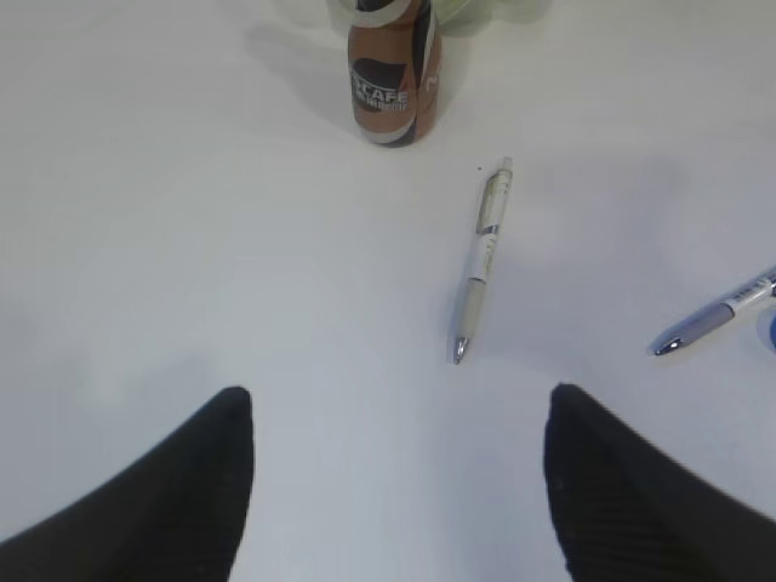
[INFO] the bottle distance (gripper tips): 26 cm
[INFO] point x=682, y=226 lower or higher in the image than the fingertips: higher
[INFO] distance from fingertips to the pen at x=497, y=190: 30 cm
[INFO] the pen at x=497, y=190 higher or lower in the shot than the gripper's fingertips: higher
